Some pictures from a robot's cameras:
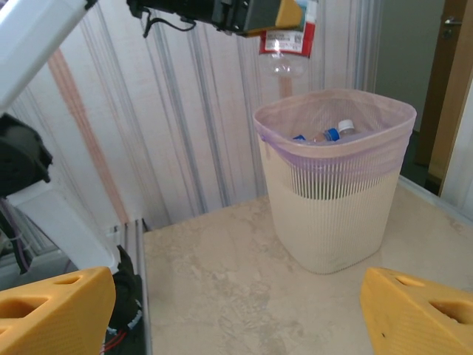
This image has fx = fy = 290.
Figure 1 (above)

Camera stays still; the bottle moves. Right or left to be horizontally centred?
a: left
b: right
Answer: a
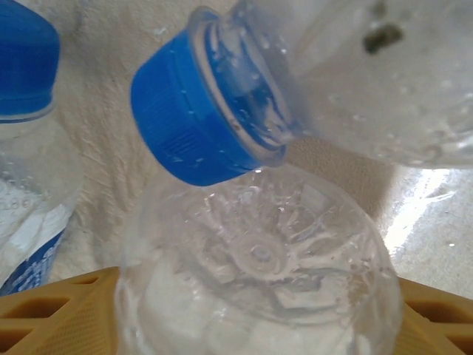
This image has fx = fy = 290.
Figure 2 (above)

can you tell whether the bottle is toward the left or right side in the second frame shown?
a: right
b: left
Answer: b
